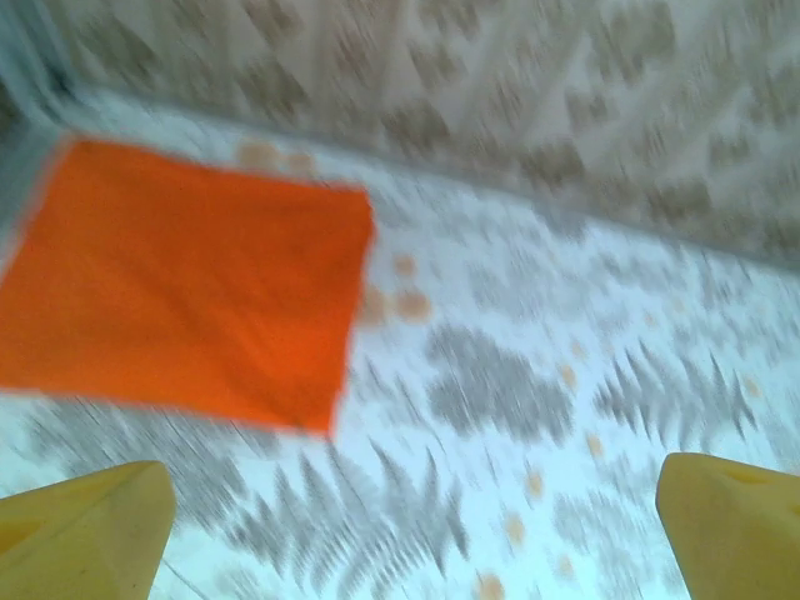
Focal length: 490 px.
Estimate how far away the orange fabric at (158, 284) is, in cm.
34.2
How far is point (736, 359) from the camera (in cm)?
45.2
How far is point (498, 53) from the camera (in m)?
0.40
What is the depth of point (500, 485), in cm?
35.1
